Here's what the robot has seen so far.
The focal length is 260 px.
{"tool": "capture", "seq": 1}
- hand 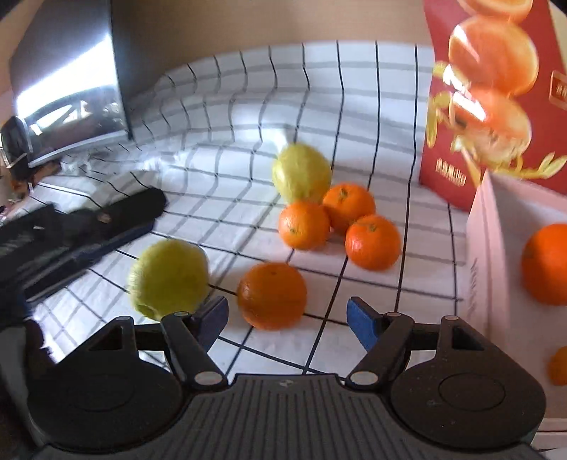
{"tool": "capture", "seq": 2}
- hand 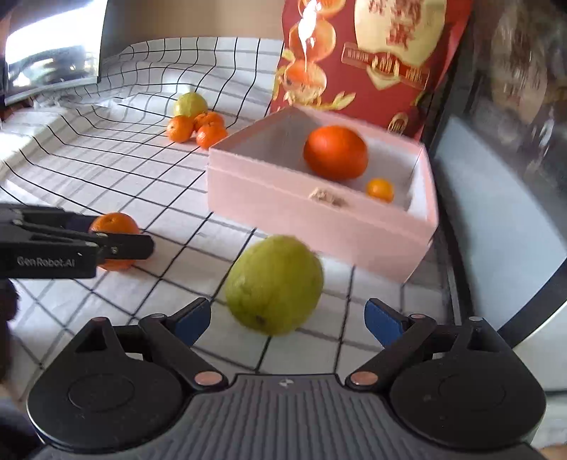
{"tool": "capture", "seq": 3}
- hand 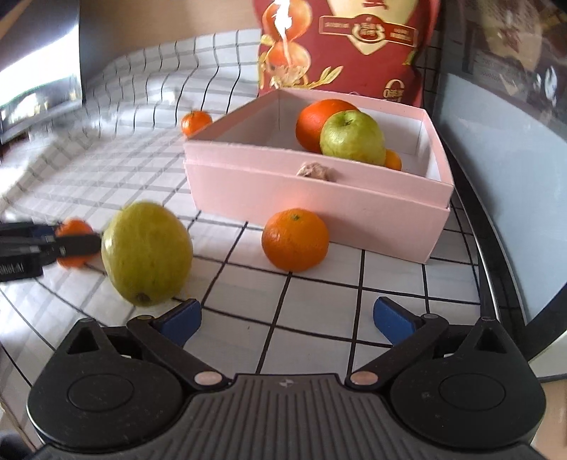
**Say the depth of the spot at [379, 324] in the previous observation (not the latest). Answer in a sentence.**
I'd say 106 millimetres.

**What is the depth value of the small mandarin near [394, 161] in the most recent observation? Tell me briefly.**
Around 240 millimetres.

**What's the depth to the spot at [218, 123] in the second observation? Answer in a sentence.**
It's about 337 millimetres away.

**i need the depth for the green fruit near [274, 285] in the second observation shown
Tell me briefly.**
About 136 millimetres from the camera.

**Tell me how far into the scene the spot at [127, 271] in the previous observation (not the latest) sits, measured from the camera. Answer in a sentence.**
It's about 186 millimetres away.

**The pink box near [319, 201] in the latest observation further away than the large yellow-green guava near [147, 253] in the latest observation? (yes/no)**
yes

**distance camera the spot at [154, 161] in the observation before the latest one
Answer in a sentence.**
It's roughly 314 millimetres from the lens.

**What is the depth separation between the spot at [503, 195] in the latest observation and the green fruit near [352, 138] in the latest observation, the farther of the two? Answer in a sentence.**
The green fruit near [352, 138] in the latest observation is 59 millimetres farther back.

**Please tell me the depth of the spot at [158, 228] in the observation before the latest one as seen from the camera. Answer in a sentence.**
The spot at [158, 228] in the observation before the latest one sits about 225 millimetres away.

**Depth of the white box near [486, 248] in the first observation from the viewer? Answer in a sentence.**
It's roughly 139 millimetres from the lens.

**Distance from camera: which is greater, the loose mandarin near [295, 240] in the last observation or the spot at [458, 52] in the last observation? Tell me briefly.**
Looks like the spot at [458, 52] in the last observation.

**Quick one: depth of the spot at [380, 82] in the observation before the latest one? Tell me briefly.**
Maybe 286 millimetres.

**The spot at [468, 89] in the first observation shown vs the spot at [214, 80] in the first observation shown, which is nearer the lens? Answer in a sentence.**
The spot at [468, 89] in the first observation shown is closer to the camera.

